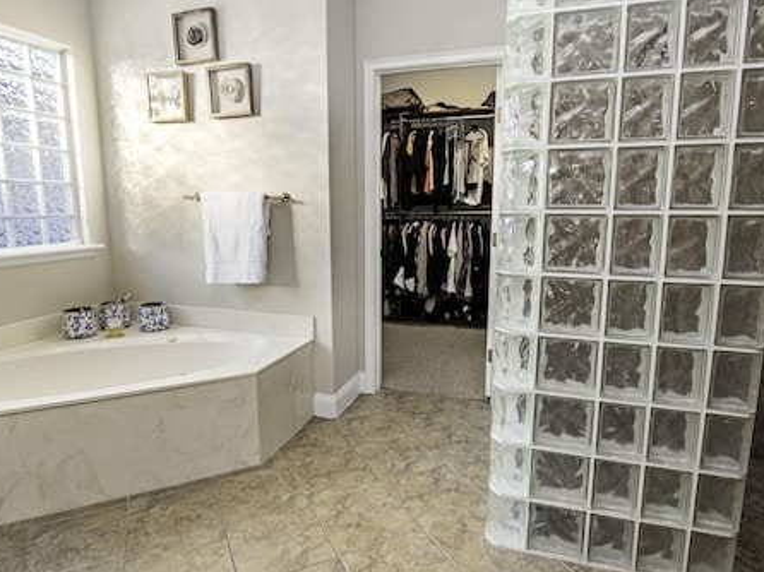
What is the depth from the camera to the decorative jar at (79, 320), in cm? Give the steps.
Edge pixels: (61, 323), (97, 323)
Physical span across the view ≈ 20.7 cm
Span in the image = 97 - 61 = 36 px
Focal length ≈ 490 px
Distance from the camera = focal length × physical span / span in the image = 490 × 20.7 / 36 = 281.8 cm
